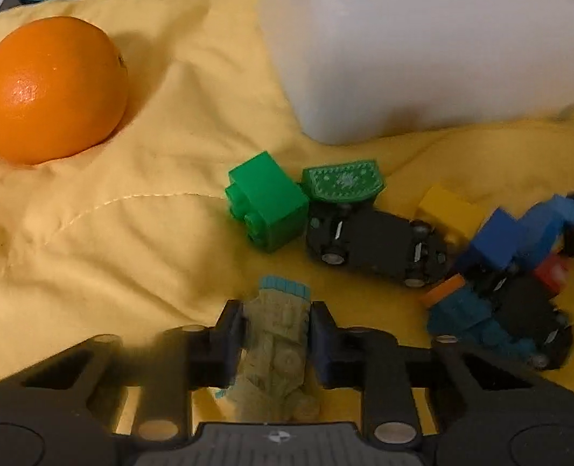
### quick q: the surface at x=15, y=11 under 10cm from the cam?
No

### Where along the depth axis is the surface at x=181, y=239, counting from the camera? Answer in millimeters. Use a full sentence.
From the lens, the surface at x=181, y=239 is about 174mm away.

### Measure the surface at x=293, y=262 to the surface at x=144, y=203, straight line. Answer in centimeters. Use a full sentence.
The straight-line distance between the surface at x=293, y=262 and the surface at x=144, y=203 is 7.5cm.

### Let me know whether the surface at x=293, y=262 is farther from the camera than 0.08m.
Yes

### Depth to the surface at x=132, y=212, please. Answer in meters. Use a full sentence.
From the viewpoint of this photo, the surface at x=132, y=212 is 0.178m away.

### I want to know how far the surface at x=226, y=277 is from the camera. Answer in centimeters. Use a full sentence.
In camera coordinates, the surface at x=226, y=277 has a depth of 16.9cm.

